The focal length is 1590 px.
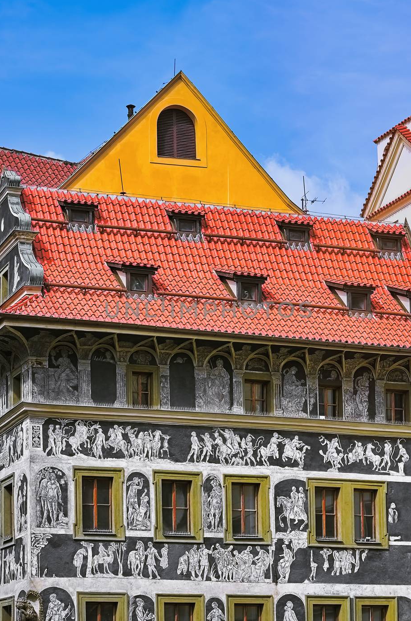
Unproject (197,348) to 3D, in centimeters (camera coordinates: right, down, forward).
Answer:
(-22, 101, 4231)

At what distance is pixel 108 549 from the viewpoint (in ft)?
132

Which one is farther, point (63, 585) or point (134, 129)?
point (134, 129)

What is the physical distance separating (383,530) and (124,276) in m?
9.88

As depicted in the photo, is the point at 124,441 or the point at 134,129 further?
the point at 134,129

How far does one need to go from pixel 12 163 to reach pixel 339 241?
13006 millimetres

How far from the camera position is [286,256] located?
4646 cm

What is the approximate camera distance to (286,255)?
46.5 m

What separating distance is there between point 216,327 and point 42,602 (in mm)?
8573

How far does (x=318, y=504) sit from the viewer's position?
4307cm

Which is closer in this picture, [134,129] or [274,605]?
[274,605]

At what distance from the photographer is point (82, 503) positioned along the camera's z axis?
40.5m

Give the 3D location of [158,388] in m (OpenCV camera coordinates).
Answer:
(-1.23, 2.05, 41.85)

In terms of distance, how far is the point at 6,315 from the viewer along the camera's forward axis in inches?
1564

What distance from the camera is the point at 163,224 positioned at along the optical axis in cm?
4571

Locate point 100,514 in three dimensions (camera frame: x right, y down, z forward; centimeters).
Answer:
(-269, 523, 4076)

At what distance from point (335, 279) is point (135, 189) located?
7.35m

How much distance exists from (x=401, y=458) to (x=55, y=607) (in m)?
10.8

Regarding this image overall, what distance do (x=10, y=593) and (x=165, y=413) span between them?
19.9 feet

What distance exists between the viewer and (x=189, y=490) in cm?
4176

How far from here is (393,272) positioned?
47.6 m
